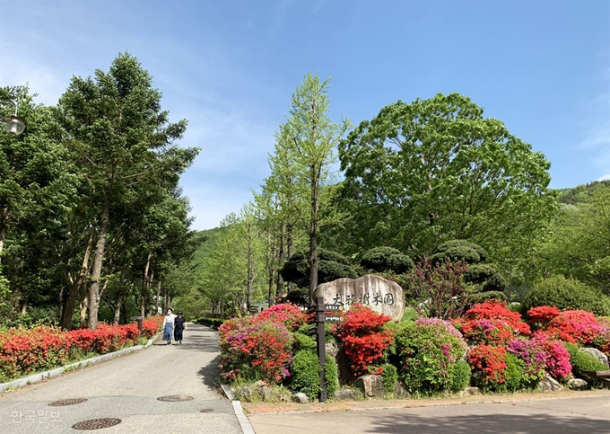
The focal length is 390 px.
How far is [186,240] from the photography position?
33.1 m

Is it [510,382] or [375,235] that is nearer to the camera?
[510,382]

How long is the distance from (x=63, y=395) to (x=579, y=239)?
80.9ft

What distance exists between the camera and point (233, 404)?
7.85 m

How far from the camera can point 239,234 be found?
29.8m

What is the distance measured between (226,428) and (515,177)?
20675 millimetres

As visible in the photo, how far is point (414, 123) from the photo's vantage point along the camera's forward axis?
24016mm

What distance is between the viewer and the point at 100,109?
17984 mm

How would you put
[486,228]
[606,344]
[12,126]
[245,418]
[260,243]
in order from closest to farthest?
[245,418], [12,126], [606,344], [486,228], [260,243]

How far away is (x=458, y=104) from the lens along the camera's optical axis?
2409 cm

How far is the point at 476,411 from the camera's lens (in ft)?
26.5

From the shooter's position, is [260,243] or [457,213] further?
[260,243]

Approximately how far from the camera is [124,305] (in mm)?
38438

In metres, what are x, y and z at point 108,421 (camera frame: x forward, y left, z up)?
(6.51, 3.28, -3.43)

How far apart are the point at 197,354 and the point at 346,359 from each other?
334 inches

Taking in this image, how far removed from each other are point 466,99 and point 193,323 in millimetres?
52182

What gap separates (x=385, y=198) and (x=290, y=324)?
15.0 m

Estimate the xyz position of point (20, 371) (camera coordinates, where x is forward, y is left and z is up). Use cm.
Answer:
(970, 711, -385)

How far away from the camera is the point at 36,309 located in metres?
34.0

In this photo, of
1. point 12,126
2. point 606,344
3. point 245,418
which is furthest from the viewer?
point 606,344

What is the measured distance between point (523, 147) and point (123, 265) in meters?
27.2

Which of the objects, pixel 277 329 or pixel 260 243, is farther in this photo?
pixel 260 243

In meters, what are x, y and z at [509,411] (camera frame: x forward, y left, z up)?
(7.98, -4.19, -4.00)
